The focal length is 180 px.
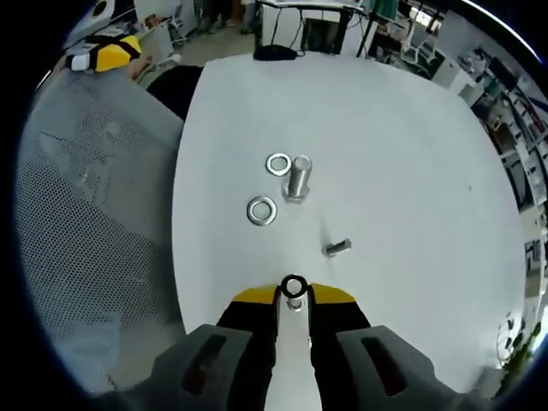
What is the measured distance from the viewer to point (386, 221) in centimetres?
22.3

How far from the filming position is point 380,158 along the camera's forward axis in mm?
258

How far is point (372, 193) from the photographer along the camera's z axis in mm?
235

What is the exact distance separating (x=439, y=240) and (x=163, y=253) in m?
0.430

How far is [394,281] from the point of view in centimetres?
19.5

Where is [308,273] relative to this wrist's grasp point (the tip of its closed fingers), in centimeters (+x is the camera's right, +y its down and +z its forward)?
(1.4, 2.2, 6.9)

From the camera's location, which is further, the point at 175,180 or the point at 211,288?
the point at 175,180

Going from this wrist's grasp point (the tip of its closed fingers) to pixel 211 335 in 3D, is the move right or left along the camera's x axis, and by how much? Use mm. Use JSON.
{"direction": "left", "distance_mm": 41}

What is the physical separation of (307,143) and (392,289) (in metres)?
0.240

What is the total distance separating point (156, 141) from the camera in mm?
225

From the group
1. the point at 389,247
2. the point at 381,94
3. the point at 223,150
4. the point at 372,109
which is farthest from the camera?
the point at 381,94

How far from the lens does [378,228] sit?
0.219m

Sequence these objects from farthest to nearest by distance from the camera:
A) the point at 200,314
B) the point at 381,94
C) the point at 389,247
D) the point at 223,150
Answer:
1. the point at 381,94
2. the point at 223,150
3. the point at 389,247
4. the point at 200,314

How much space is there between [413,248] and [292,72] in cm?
42.1

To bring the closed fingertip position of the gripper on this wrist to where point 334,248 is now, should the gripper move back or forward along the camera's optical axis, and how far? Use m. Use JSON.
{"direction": "forward", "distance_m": 0.052}

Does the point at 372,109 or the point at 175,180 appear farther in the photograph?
the point at 372,109

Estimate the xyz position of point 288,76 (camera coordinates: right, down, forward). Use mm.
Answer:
(6, -283, 324)

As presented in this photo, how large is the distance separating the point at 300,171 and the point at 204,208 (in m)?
0.134

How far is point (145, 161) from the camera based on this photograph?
20.7 centimetres

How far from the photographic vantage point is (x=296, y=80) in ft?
1.047

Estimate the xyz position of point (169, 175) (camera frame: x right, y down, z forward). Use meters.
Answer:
(-0.191, -0.049, 0.250)

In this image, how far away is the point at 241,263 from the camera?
7.74 inches

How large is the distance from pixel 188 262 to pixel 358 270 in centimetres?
20.8

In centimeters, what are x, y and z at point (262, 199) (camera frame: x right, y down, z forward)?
(-2.9, -0.7, 22.2)

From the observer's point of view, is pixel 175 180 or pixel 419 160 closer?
pixel 175 180

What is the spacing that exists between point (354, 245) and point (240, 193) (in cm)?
15.8

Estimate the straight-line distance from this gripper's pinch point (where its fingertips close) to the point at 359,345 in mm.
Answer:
81
